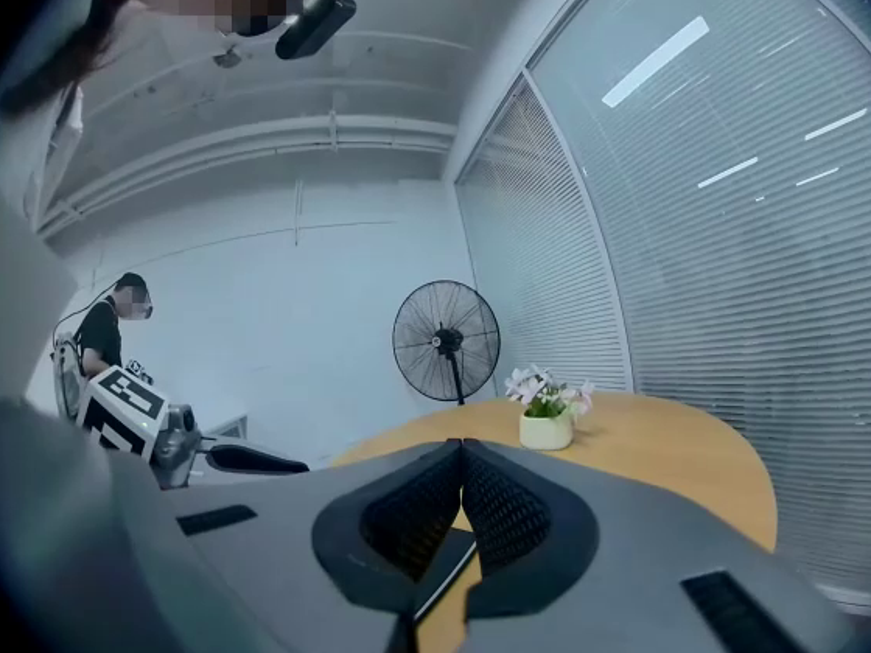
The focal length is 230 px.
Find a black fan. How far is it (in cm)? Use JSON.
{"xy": [445, 338], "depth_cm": 150.5}
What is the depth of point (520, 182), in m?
1.160
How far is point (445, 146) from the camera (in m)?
1.805
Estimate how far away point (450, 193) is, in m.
1.944
